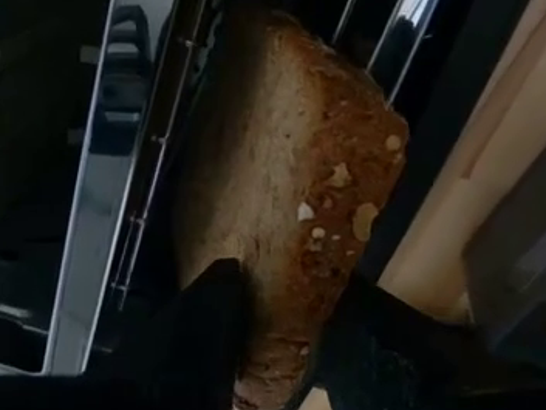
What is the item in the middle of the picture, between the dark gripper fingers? A slice of bread
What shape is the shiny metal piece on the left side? It is a long, straight, narrow strip.
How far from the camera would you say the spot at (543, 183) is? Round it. 0.28 meters
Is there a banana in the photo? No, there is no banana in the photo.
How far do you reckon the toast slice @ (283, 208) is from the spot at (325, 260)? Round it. 0.01 meters
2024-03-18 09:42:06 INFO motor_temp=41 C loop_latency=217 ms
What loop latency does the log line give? 217 ms
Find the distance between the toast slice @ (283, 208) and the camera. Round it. 0.09 meters
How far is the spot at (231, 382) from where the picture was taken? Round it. 0.09 meters
